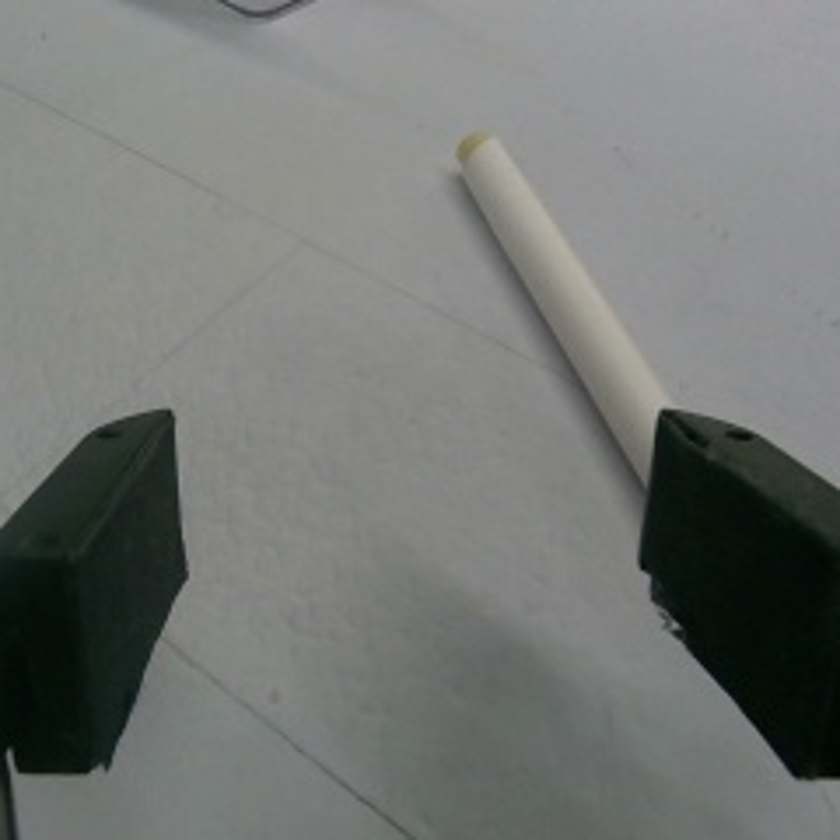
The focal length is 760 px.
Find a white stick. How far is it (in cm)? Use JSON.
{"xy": [628, 393], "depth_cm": 15.1}
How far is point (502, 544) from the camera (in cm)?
13.9
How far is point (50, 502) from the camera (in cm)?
7.5
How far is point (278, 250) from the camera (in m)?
0.183
